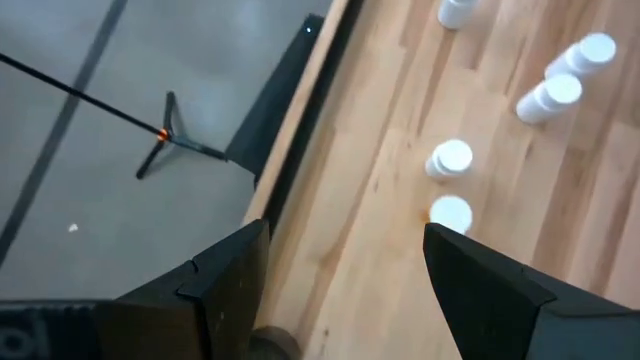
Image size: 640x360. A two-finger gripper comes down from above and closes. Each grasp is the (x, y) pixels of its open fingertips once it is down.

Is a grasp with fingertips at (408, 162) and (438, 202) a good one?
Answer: No

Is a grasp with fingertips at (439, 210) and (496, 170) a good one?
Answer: No

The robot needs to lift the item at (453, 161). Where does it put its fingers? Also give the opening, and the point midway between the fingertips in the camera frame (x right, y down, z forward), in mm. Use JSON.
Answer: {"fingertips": [[430, 143], [464, 180]], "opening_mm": 59, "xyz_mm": [150, -25, 389]}

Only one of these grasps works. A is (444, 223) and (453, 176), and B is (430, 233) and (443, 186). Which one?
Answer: B

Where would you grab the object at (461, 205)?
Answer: [[440, 231], [449, 191]]

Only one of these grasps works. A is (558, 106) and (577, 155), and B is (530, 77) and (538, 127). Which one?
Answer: B

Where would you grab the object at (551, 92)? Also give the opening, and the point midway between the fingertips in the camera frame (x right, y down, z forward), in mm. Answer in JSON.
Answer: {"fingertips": [[530, 81], [565, 119]], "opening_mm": 60, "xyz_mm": [272, -100, 386]}

